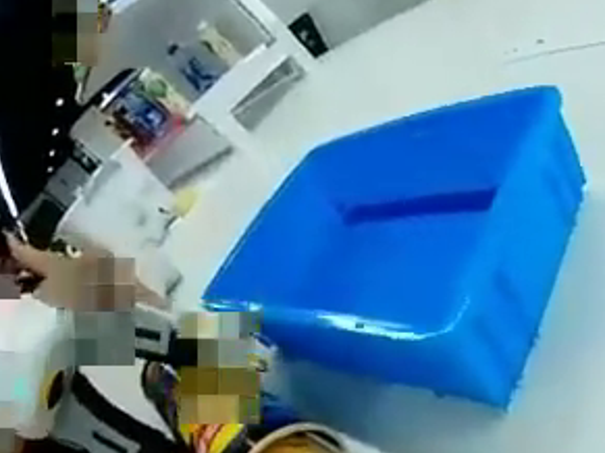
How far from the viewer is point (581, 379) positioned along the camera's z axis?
15.2cm

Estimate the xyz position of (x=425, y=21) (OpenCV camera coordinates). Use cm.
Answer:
(23.2, -44.4, 82.7)

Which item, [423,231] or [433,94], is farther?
[433,94]

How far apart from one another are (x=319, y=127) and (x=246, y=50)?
700mm

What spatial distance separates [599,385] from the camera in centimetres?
14.3

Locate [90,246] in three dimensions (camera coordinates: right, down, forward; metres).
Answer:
(-0.559, 0.023, 1.061)

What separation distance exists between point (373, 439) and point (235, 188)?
2.109ft

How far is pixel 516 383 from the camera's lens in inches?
6.78

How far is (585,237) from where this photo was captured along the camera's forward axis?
8.02 inches

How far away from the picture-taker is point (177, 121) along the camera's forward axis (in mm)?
1125

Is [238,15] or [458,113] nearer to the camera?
[458,113]

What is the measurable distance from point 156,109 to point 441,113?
114.5 cm

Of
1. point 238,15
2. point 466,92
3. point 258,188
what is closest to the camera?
point 466,92

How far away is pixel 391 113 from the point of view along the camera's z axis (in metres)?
0.532

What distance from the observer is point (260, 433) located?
0.639 feet

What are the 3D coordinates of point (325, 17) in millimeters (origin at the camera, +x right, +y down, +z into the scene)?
(82, -1162, 2217)

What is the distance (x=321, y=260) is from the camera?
36.7cm

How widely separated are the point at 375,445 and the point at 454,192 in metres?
0.181

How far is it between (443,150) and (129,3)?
1.039 metres

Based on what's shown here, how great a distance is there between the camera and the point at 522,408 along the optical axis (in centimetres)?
16.2

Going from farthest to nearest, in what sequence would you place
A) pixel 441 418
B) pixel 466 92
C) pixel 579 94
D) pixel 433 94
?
pixel 433 94, pixel 466 92, pixel 579 94, pixel 441 418

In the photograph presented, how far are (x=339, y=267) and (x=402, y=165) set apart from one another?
0.095 m

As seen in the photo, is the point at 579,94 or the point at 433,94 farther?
the point at 433,94
